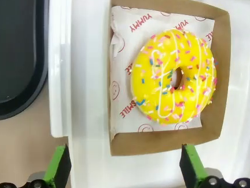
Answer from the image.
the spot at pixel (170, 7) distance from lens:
19.0 centimetres
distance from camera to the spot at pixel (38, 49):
18.2 centimetres
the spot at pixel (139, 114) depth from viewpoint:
21.4 centimetres
